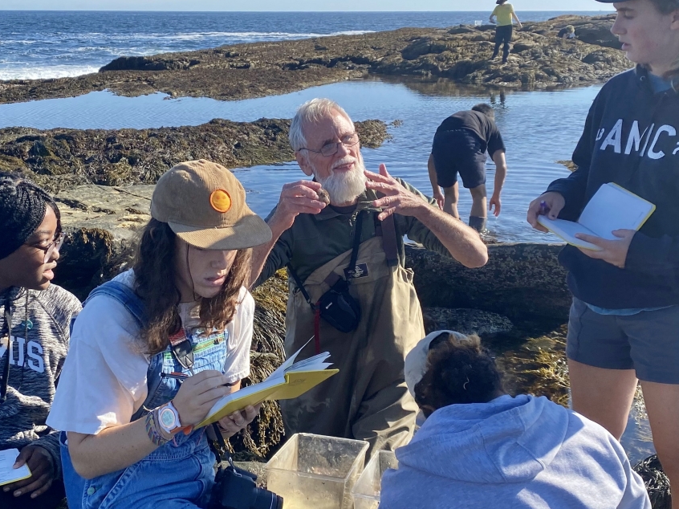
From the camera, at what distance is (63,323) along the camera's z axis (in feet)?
8.86

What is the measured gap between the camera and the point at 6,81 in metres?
26.6

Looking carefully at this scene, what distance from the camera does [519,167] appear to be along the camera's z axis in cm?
1103

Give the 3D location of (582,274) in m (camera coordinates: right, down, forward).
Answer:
(0.94, 0.08, 2.65)

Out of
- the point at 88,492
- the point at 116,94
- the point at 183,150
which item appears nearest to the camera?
the point at 88,492

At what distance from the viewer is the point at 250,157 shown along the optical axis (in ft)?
40.6

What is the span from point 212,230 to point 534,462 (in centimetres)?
117

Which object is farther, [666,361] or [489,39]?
[489,39]

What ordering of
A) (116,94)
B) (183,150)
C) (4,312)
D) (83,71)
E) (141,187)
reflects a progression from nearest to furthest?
(4,312)
(141,187)
(183,150)
(116,94)
(83,71)

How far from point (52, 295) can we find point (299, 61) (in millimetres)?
29692

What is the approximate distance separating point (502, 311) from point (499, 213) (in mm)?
2985

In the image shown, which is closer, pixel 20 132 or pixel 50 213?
pixel 50 213

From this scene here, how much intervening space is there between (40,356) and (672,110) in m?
2.46

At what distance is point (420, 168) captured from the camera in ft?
37.0

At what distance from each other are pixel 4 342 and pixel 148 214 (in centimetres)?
336

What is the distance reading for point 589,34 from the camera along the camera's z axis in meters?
34.6

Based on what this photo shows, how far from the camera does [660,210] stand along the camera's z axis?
242 cm

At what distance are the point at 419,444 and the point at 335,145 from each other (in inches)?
70.5

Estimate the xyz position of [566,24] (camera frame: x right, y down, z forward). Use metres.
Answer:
(14.60, -14.81, 43.93)

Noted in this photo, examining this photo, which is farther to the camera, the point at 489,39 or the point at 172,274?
the point at 489,39

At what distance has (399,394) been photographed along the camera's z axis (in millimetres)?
3322

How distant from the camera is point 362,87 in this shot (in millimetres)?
23352

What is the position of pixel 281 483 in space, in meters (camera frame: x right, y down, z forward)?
(-0.23, 0.91, 2.74)
